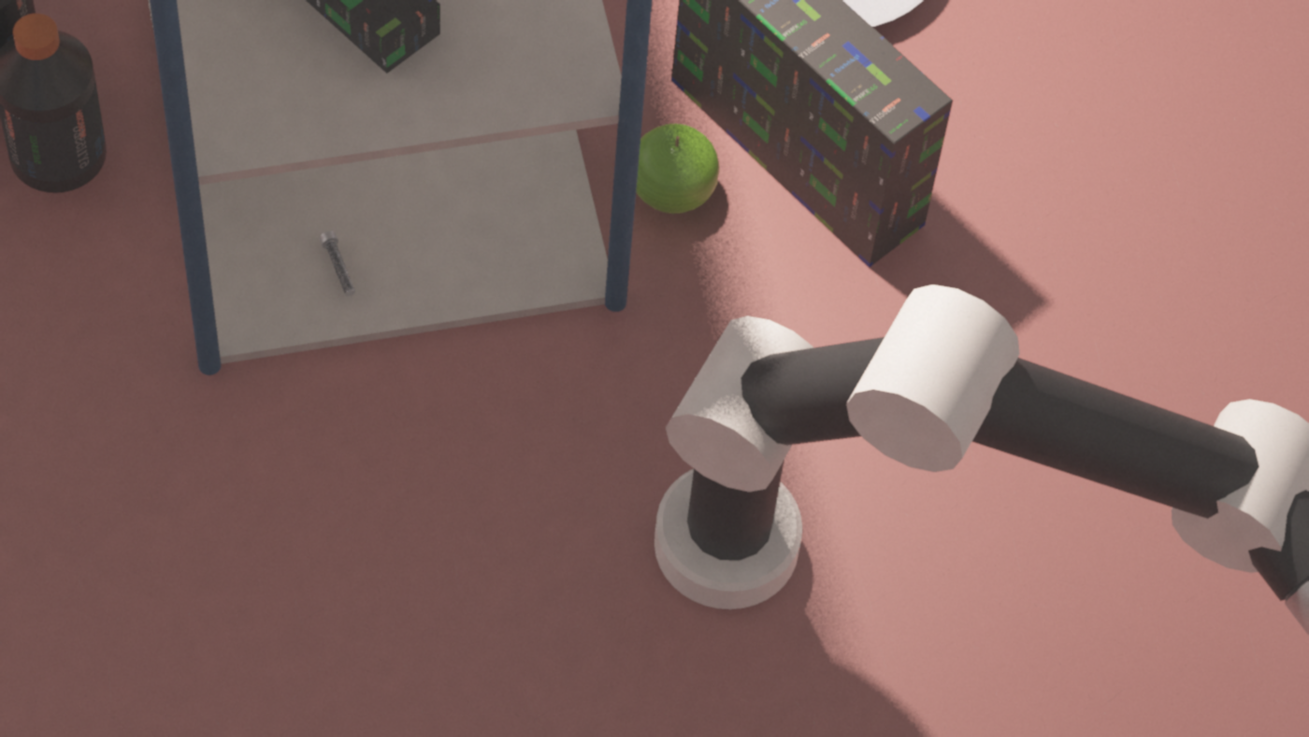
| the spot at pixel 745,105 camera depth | 7.8 ft |
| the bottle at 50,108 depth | 7.5 ft |
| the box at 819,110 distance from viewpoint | 7.6 ft |
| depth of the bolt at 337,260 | 7.7 ft |
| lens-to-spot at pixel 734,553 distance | 7.3 ft |
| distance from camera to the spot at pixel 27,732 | 7.1 ft |
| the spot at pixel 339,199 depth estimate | 7.8 ft |
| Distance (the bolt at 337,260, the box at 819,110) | 1.2 ft |
